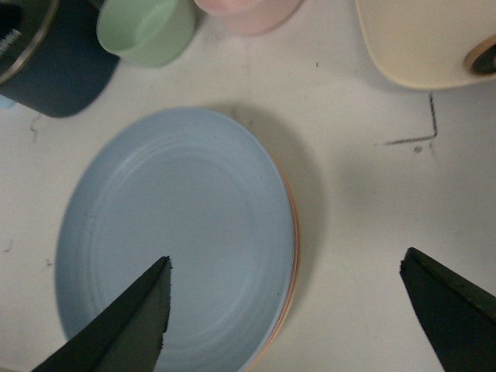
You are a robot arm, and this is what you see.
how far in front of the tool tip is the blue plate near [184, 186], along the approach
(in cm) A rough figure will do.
17 cm
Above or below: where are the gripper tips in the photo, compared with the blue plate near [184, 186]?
below
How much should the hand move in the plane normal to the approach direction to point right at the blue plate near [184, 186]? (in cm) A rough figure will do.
left by 7 cm and down by 7 cm
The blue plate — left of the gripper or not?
yes
